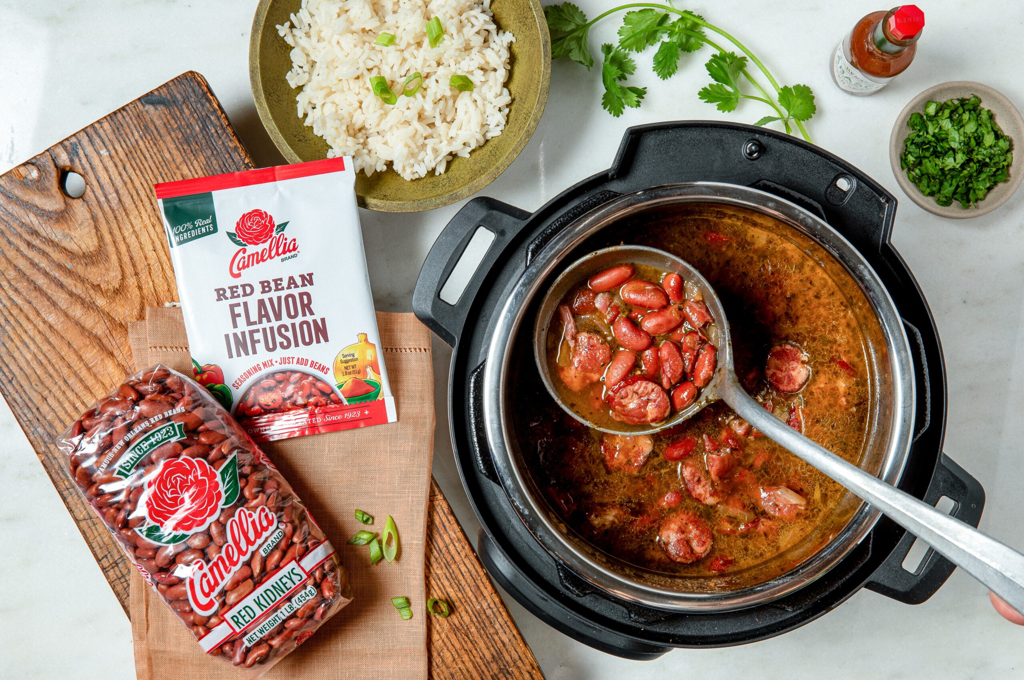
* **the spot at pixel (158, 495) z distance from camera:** 18 inches
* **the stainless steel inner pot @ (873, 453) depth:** 18 inches
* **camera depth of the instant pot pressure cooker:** 17 inches
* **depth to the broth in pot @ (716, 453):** 18 inches
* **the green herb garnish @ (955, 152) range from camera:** 20 inches
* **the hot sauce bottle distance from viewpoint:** 19 inches
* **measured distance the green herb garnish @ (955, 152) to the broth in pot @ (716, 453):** 10 inches
